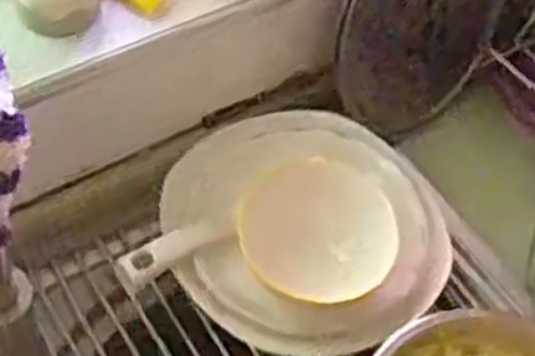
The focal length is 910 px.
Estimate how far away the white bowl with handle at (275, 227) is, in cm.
65.2
